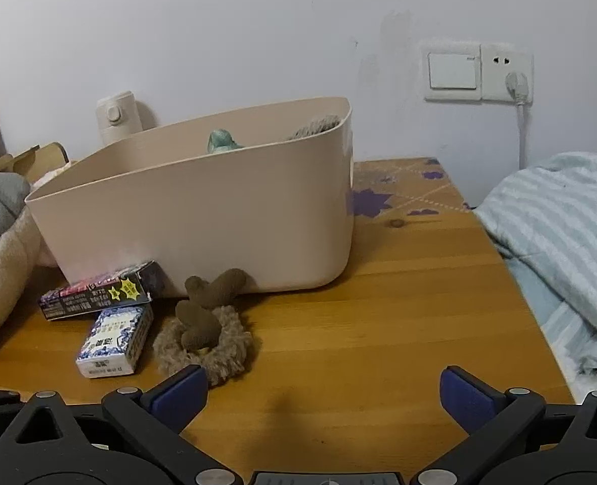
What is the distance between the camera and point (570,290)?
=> 0.255m
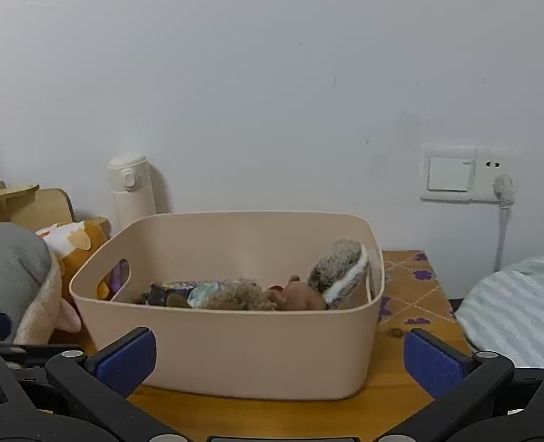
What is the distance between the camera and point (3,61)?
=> 0.552m
